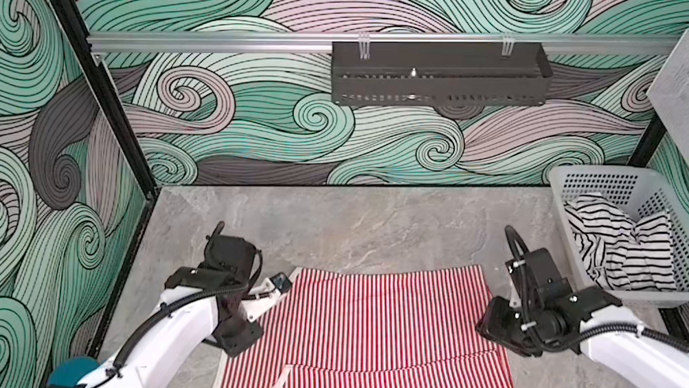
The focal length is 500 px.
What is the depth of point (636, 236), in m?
1.093
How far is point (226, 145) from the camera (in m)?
1.158
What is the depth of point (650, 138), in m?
1.135
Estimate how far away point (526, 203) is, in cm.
120.8
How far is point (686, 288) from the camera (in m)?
1.002
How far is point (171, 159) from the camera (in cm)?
121.8
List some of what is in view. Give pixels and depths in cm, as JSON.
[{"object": "black white striped tank top", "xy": [620, 251], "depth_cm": 106.0}]
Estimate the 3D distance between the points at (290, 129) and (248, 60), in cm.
18.9
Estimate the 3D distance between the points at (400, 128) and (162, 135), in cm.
55.2
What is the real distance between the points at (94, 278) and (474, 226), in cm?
83.2
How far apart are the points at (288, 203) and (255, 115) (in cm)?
21.9
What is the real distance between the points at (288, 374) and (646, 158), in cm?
94.9
